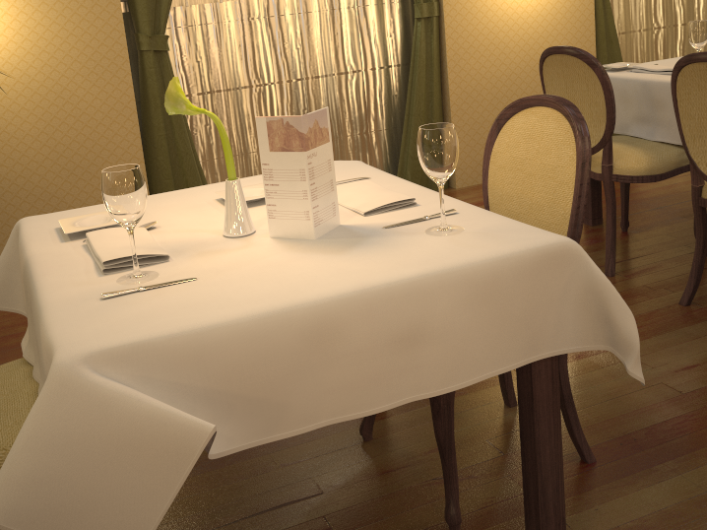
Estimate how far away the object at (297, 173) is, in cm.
191.4
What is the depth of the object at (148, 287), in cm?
169.2
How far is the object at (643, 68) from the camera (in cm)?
409.9
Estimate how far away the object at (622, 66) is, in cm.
417.6
